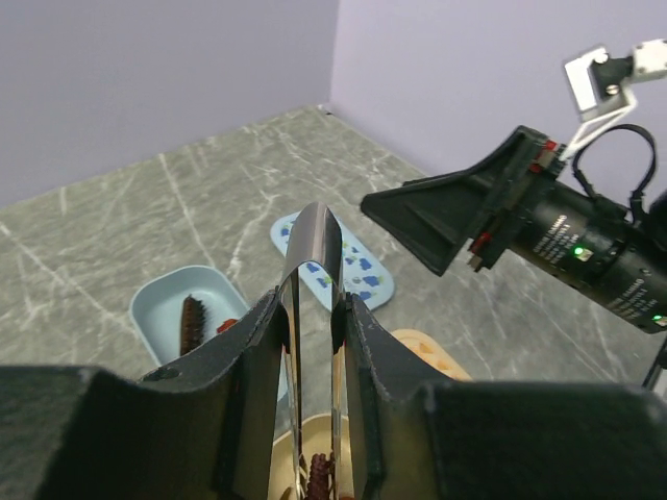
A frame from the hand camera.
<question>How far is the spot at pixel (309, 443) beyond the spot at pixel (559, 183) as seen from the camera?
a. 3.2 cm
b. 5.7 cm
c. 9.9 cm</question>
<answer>c.</answer>
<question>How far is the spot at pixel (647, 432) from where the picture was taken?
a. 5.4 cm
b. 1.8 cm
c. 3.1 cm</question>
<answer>c.</answer>
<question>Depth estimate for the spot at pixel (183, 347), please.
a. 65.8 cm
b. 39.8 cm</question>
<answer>b.</answer>
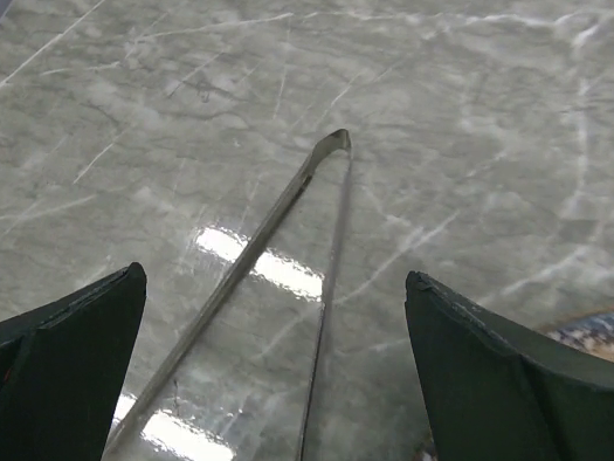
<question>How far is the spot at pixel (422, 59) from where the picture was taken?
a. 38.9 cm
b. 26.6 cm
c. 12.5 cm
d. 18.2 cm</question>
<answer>b.</answer>
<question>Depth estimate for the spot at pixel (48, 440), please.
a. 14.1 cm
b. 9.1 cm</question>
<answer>b.</answer>
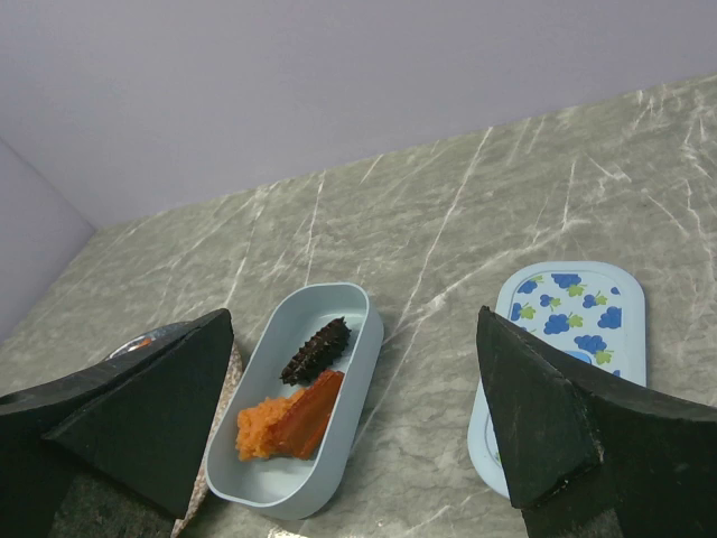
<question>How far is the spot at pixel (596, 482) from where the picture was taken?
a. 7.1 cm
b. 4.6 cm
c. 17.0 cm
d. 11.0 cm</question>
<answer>a.</answer>
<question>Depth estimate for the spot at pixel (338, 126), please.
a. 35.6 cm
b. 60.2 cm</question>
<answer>b.</answer>
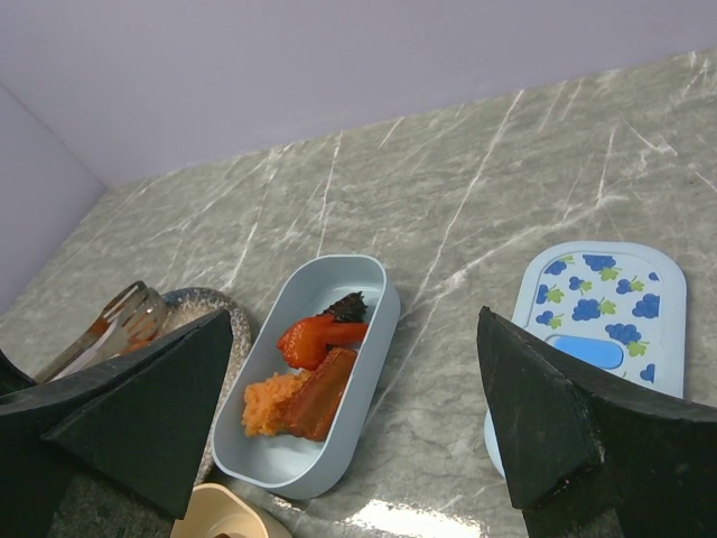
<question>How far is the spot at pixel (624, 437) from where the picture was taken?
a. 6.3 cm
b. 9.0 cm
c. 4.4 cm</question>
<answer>a.</answer>
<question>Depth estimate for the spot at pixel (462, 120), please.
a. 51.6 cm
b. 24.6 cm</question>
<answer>a.</answer>
